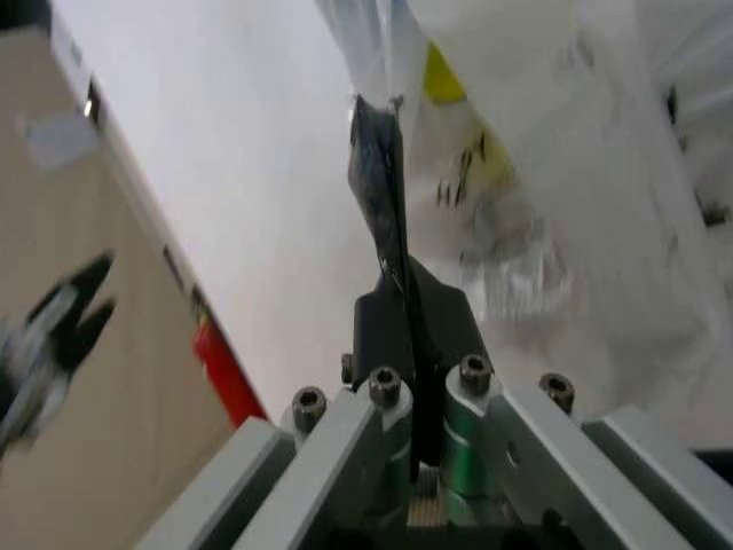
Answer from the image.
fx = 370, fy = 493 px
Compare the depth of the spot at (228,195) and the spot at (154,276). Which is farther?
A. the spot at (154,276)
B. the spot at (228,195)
A.
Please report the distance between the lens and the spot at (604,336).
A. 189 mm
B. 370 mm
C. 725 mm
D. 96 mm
B.
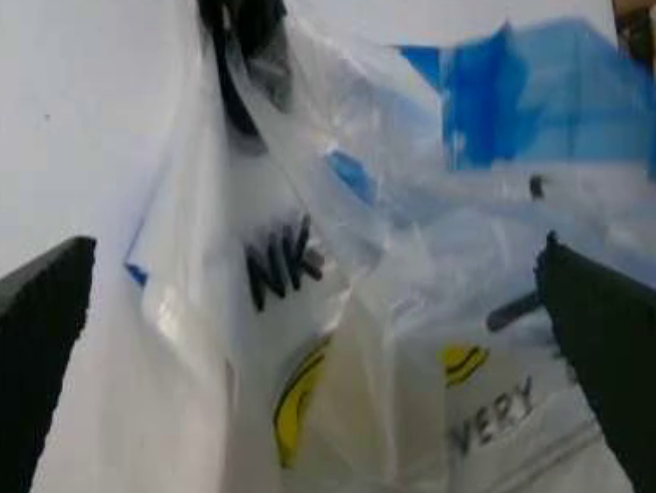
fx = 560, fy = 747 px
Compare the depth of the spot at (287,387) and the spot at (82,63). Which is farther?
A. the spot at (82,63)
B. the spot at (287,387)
B.
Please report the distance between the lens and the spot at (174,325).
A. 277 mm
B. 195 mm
A.
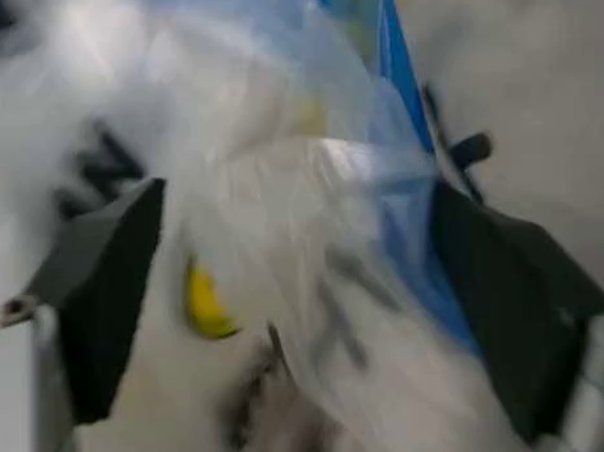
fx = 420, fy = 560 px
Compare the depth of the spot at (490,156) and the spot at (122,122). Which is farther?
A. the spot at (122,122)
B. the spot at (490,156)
B.
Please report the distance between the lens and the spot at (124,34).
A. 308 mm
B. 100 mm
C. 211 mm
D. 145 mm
C.
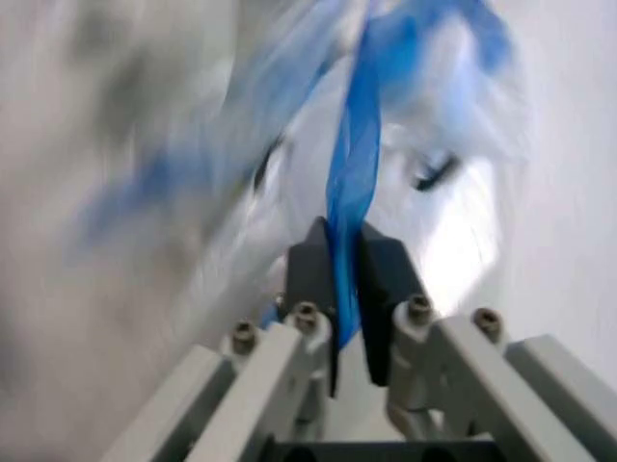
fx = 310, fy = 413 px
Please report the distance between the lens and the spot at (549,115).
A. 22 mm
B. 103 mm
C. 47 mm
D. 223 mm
D.
